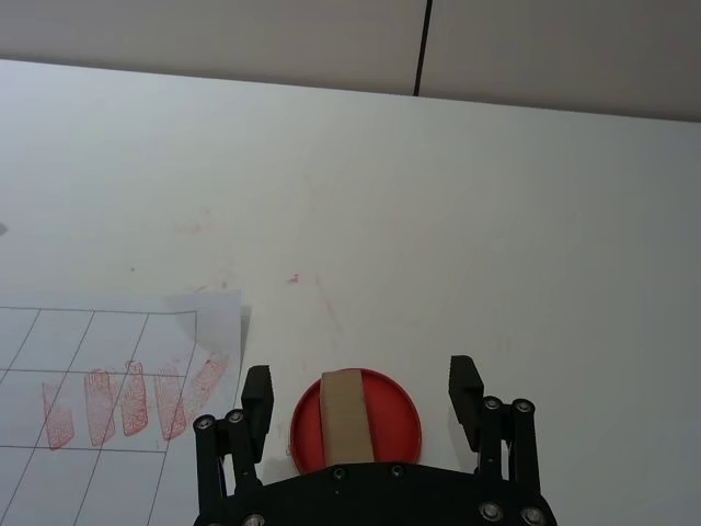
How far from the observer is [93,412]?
22.5cm

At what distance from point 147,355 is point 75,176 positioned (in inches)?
6.67

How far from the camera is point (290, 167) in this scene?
0.34 m

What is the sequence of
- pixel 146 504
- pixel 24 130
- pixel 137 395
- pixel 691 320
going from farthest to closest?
pixel 24 130, pixel 691 320, pixel 137 395, pixel 146 504

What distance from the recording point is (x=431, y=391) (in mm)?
235

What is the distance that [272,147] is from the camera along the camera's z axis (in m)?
0.35

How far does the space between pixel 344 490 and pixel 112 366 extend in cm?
18.9

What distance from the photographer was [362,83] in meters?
0.39

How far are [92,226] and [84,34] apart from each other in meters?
0.21

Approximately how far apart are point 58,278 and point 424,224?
9.66 inches

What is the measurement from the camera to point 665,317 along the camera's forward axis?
0.27m

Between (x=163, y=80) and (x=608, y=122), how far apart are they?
399 millimetres

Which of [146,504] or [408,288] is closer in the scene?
[146,504]

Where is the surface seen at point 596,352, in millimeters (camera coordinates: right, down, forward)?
(146, 52, 252)

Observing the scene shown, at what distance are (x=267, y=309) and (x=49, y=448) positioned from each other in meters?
0.13

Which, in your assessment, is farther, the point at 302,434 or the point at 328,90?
the point at 328,90

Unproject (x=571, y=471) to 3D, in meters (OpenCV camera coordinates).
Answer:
(0.110, 0.103, 0.211)

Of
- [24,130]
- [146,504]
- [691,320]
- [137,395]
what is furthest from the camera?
[24,130]

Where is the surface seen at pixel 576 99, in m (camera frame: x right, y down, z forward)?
(0.200, -0.143, 0.373)

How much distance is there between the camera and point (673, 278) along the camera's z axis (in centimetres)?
28.5

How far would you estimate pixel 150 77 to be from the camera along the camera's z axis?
1.313ft

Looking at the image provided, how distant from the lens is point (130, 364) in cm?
24.1

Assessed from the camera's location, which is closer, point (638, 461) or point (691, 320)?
point (638, 461)
